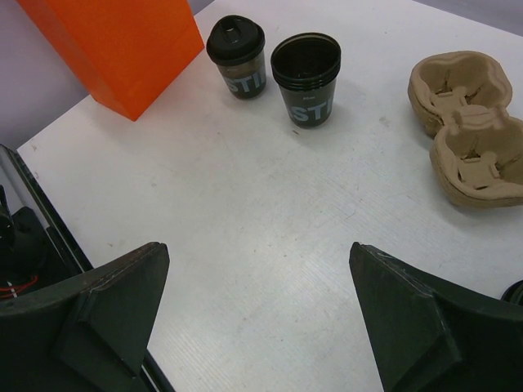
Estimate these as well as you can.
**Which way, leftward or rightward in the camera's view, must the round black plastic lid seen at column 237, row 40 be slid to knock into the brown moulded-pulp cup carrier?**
Rightward.

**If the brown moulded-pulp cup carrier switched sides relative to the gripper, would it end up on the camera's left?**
Yes.

